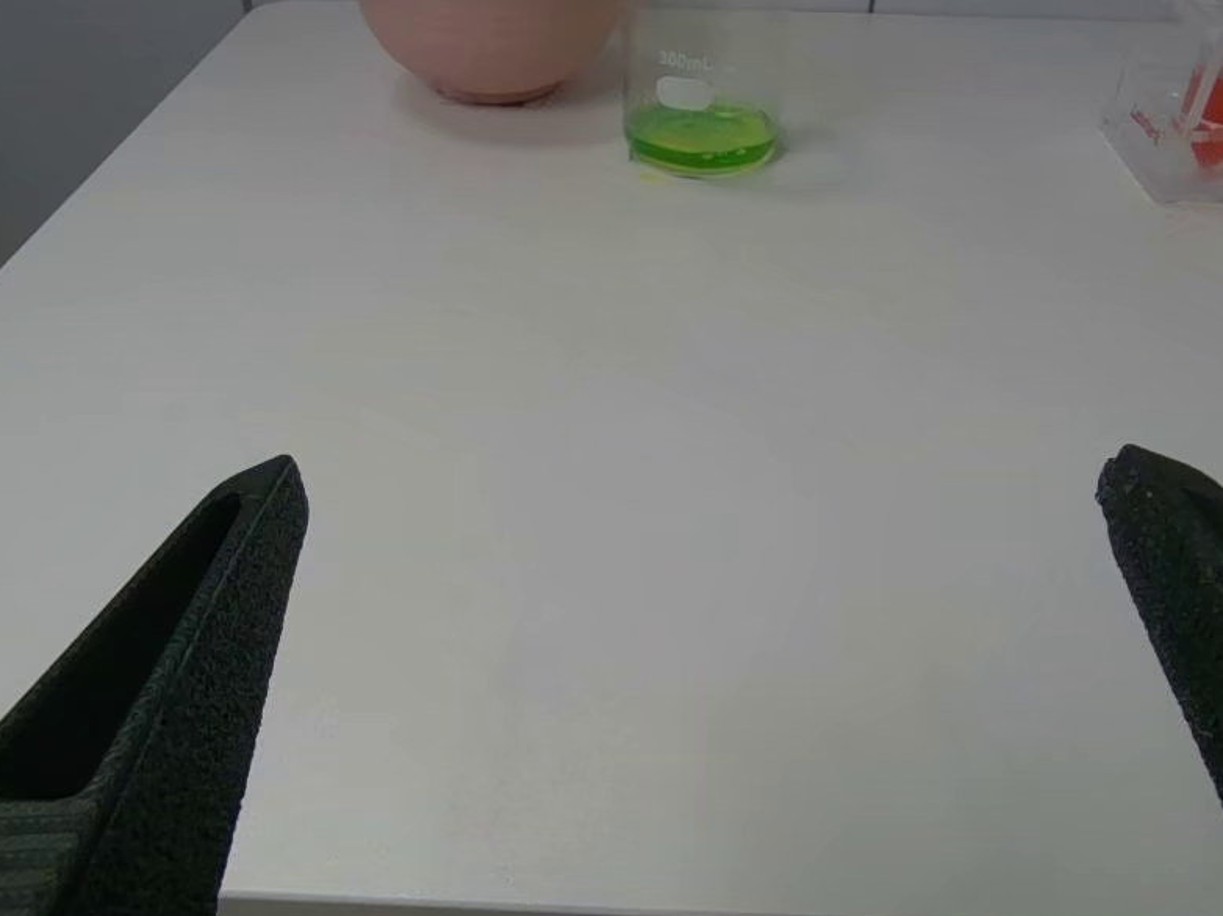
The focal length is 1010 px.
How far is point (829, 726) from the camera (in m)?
0.252
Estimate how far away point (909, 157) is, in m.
0.469
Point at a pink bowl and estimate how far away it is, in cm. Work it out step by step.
Position in the image: (496, 27)
Edges: (374, 33), (609, 33)
Size in pixels = 609 - 374 = 235 px
Actual size ≈ 11.4 cm
Depth = focal length * actual size / size in pixels = 1010 * 11.4 / 235 = 49.0 cm
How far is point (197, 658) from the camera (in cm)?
9.0
